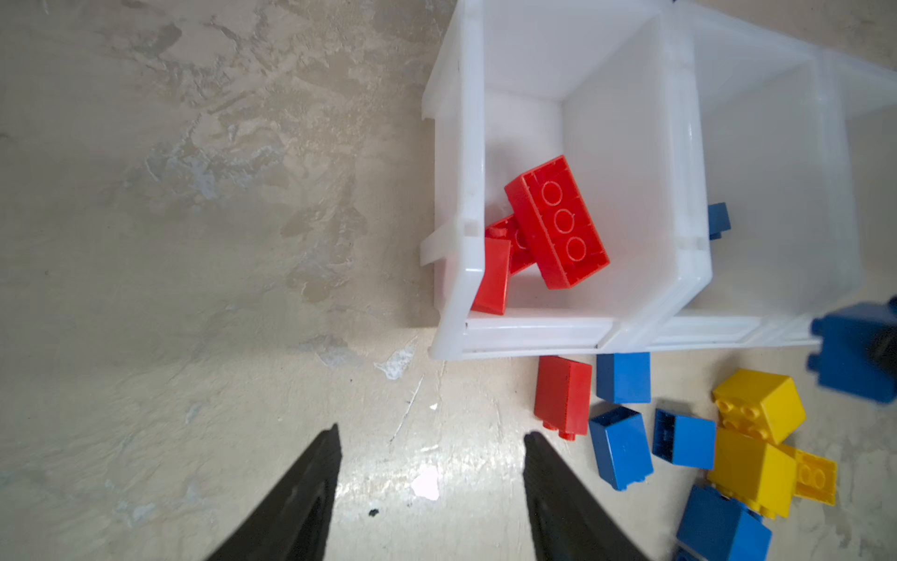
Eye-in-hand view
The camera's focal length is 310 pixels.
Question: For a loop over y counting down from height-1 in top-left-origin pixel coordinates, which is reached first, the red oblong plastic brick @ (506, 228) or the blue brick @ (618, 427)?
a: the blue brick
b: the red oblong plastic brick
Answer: a

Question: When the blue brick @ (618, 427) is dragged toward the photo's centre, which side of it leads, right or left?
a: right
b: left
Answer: b

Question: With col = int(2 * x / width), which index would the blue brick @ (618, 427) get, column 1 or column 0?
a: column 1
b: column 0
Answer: a

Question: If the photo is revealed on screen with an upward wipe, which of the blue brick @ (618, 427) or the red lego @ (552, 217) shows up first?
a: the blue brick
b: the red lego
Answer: a

